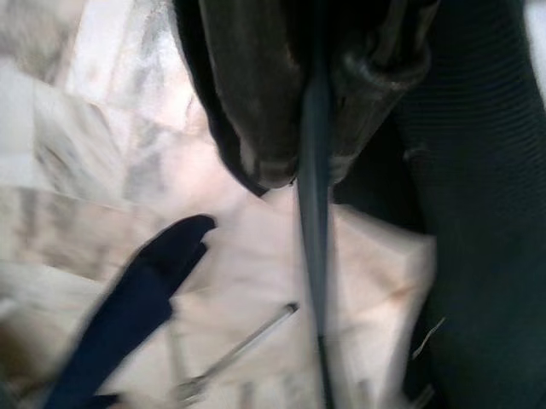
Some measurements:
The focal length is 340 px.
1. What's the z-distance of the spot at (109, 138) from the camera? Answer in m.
Estimated at 0.951 metres.
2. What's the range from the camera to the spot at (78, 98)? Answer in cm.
It's about 92.8 centimetres away.
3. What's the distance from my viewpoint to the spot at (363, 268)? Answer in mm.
I'd say 919 millimetres.
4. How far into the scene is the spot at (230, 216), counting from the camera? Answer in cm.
That's 95.2 centimetres.
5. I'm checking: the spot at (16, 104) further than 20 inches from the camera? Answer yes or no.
yes
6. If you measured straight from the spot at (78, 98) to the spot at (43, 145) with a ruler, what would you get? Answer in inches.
I'd say 8.1 inches.
